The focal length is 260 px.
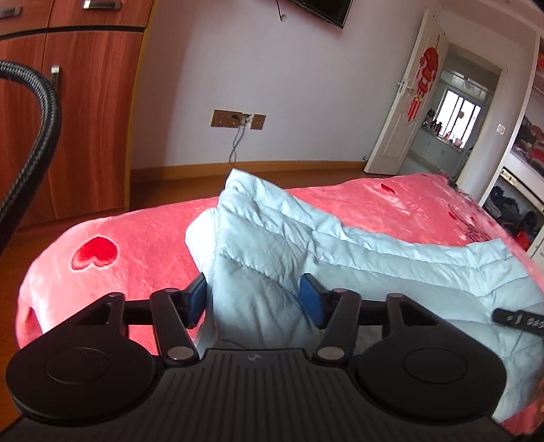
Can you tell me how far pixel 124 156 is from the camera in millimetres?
649

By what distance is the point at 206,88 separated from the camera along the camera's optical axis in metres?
1.020

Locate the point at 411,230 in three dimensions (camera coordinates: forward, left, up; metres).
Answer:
(0.424, -0.257, -0.017)

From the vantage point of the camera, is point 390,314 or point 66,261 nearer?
point 390,314

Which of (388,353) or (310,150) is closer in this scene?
(388,353)

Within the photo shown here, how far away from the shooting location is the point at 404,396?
0.139ft

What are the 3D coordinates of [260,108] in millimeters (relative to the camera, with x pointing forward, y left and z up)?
(1290, 56, 607)

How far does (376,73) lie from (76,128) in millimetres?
1997

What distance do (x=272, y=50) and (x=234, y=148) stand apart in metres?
0.575

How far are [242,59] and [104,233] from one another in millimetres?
1122

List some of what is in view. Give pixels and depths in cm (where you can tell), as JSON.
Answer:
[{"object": "cable", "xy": [232, 154]}, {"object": "pale blue quilted padded jacket", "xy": [358, 253]}, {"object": "red-brown wooden wardrobe", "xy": [75, 112], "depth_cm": 45.6}]

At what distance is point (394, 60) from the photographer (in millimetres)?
1677

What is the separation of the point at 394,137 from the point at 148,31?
2.510 meters

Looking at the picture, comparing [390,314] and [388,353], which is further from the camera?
[390,314]

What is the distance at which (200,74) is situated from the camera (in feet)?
3.137

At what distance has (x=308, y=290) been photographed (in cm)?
12.1

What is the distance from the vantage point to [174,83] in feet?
2.978

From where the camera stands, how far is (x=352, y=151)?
2169mm
